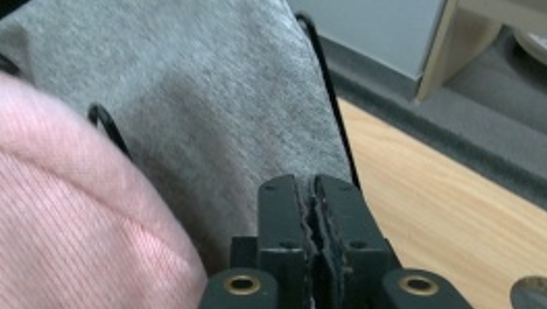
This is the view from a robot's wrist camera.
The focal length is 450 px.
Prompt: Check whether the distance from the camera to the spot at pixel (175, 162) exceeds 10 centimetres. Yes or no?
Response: yes

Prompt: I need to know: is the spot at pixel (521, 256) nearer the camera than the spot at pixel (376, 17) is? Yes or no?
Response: yes

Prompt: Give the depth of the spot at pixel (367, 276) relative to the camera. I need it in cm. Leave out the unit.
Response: 7.6

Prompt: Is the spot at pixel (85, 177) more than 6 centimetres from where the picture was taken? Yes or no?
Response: yes

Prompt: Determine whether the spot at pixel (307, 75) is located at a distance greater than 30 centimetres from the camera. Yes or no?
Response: no

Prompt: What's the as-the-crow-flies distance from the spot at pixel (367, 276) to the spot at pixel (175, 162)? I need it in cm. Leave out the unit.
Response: 10.2

